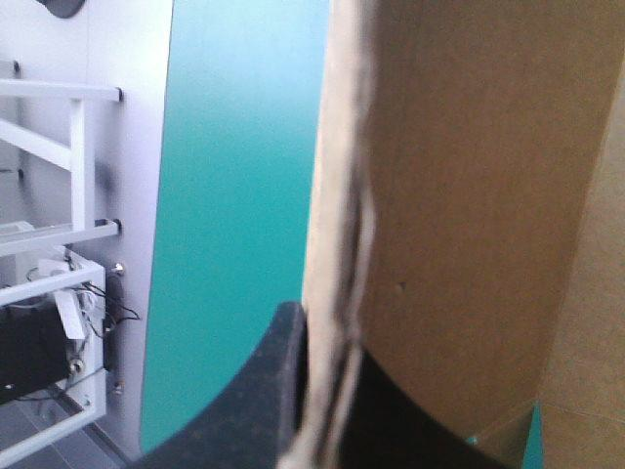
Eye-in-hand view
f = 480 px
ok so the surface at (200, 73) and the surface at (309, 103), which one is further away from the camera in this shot the surface at (200, 73)
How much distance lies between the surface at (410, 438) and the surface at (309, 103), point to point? 37.3 centimeters
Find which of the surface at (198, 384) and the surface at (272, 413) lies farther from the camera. the surface at (198, 384)
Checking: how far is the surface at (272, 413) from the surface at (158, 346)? 58.8 centimeters
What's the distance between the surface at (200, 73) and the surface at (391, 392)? 47.3 centimeters
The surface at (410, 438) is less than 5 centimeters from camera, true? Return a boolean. false
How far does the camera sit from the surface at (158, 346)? 61.1 centimeters
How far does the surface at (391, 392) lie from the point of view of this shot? 7.8 centimeters
